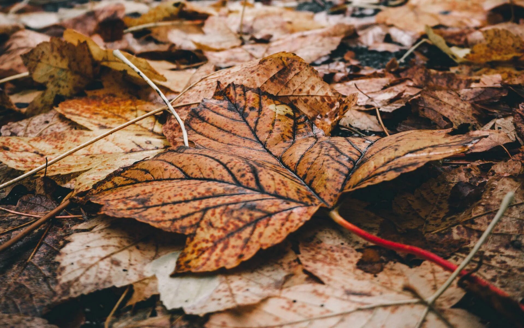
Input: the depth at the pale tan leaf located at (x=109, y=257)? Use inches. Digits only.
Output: 4.7
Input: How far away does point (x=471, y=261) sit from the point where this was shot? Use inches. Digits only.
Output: 4.4
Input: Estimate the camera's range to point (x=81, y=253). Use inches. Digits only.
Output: 4.7
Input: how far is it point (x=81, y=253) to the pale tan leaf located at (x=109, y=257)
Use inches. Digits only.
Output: 0.4
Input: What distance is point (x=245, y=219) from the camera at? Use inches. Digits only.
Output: 4.4
